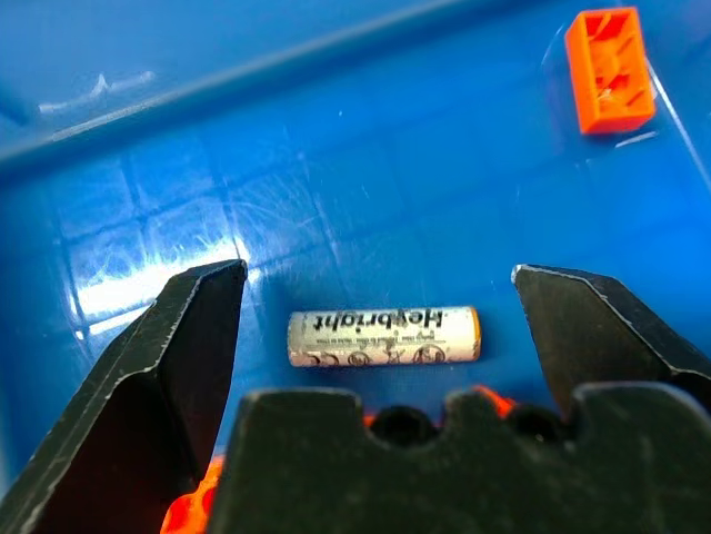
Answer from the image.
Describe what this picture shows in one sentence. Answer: A gripper's dark, worn jaws are spread on either side of a small white Heybright battery in a blue plastic tray, with an orange plastic block near the top right corner.
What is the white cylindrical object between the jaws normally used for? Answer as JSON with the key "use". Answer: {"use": "powering small electronic devices"}
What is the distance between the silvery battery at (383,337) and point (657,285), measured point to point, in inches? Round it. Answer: 3
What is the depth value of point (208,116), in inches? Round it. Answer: 5
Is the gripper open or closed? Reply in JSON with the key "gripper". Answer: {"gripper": "open"}
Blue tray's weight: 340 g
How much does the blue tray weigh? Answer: The blue tray weighs 340 g.
